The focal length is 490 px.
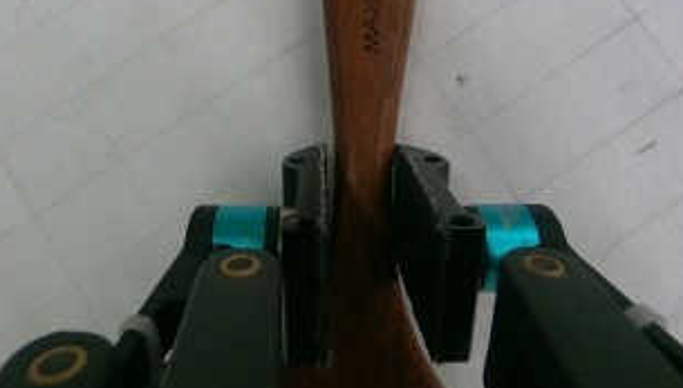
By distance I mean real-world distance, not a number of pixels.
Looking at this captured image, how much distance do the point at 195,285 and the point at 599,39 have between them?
10.6 centimetres

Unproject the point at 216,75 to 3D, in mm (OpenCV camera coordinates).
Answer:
(-30, -28, 111)

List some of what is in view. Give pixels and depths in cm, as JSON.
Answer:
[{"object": "wooden spoon", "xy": [370, 70], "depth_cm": 8.9}]

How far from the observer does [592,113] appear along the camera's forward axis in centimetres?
11.3

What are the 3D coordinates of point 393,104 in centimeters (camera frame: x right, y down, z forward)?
(0.9, -1.7, 9.1)

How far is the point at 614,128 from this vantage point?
0.371 feet

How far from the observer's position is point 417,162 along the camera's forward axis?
8.6 cm

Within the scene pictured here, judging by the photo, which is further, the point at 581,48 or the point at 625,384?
the point at 581,48

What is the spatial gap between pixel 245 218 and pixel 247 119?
0.042 meters

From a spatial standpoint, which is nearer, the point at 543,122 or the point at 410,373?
the point at 410,373

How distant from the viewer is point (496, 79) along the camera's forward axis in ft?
0.371

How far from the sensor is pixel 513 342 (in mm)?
64

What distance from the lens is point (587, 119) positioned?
11.3cm

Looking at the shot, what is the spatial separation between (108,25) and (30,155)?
36 millimetres

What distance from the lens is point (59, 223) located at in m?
0.109

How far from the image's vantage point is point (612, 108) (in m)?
0.113

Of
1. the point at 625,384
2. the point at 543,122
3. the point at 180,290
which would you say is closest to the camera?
the point at 625,384

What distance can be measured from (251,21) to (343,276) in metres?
0.064
